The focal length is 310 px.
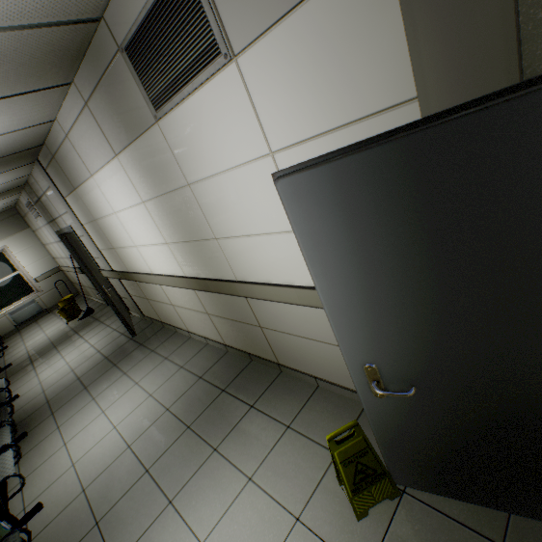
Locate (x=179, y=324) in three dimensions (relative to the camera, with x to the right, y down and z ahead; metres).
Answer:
(-1.45, 0.85, 4.87)

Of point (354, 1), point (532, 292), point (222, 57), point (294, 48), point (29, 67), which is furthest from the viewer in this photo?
point (29, 67)

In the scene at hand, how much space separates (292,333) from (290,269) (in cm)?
75

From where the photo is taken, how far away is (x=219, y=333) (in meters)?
3.95

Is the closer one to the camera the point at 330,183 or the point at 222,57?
the point at 330,183

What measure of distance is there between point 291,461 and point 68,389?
422 centimetres

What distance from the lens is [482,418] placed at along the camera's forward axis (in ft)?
4.56

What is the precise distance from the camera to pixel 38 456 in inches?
144

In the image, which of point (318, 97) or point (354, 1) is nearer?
point (354, 1)

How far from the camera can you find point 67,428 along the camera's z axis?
394cm

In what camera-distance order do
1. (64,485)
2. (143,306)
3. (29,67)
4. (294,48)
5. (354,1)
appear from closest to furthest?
(354,1) < (294,48) < (29,67) < (64,485) < (143,306)

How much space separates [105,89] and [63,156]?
2.11m

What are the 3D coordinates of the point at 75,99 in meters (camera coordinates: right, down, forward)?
(-1.90, -1.66, 2.97)

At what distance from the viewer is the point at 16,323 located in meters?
9.38

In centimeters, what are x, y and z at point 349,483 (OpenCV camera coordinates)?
(47, 127, 185)

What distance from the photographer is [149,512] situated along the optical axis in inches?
97.2

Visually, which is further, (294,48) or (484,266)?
(294,48)

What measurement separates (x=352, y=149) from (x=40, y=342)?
914 cm

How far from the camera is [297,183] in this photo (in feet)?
3.83

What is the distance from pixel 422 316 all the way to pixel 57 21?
8.77ft

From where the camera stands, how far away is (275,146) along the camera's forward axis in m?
1.74

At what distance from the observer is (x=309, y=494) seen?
7.01ft

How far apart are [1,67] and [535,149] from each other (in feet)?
9.86
